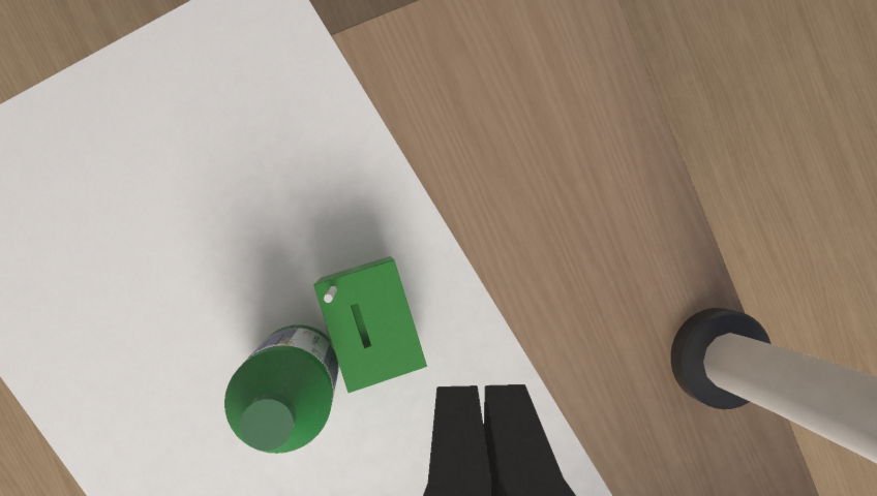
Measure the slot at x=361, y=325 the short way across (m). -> about 0.006 meters
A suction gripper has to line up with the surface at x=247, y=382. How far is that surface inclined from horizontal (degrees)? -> about 53 deg
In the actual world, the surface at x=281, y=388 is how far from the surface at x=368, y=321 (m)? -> about 0.083 meters
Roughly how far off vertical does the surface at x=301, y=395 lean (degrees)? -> about 37 deg
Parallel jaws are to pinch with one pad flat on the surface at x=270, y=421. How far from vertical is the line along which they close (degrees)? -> about 0 deg
